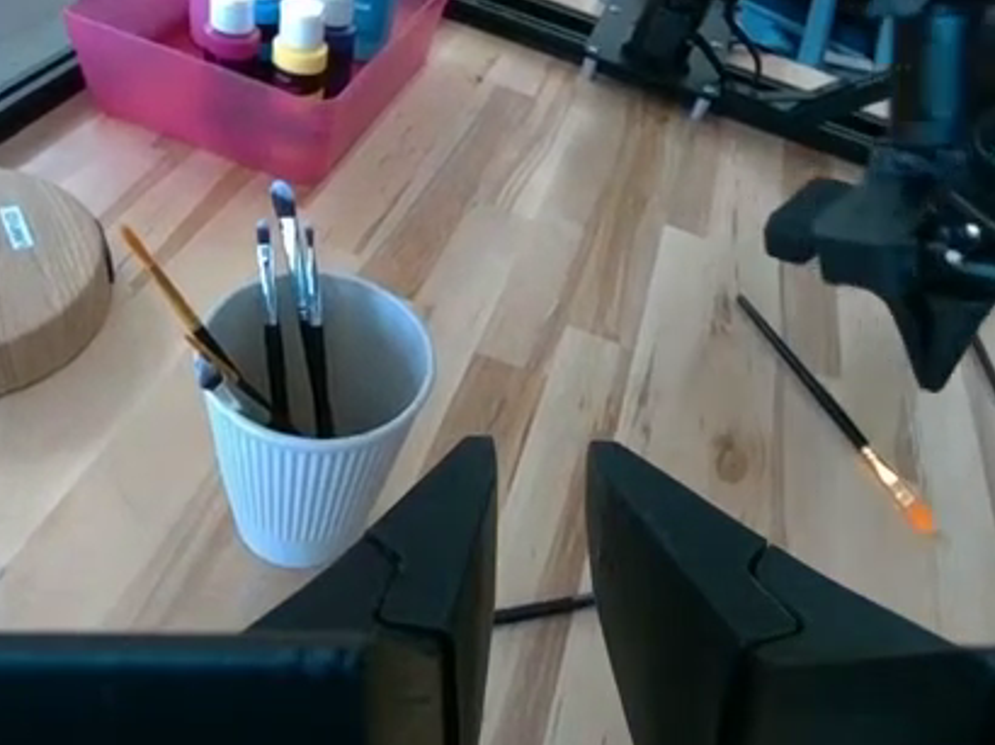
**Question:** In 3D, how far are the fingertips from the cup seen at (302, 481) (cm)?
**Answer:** 17.6 cm.

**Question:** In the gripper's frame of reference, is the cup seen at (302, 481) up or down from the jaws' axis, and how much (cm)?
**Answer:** Down: 7.9 cm.

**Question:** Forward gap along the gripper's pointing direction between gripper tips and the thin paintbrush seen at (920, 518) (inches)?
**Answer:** 11.0 in.

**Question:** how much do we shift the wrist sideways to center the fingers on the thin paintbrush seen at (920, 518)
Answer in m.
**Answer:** Right: 0.238 m.

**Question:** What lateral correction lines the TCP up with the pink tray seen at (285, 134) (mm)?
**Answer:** Left: 127 mm.

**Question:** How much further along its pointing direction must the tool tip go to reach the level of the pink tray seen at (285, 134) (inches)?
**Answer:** 16.1 in.

